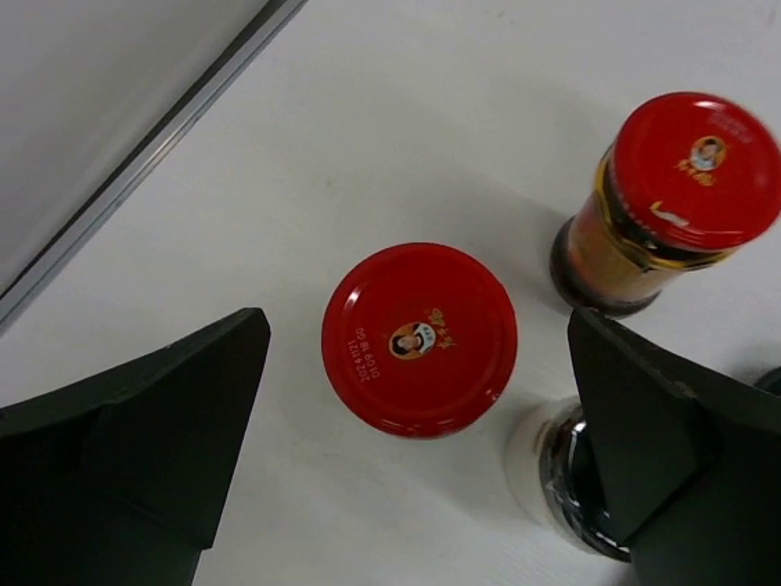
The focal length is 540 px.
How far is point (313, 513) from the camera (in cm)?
28.5
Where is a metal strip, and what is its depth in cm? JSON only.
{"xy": [100, 205], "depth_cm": 35.0}
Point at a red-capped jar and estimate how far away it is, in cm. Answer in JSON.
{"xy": [690, 183], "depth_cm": 19.8}
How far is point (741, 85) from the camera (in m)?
0.37
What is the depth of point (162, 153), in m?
0.36
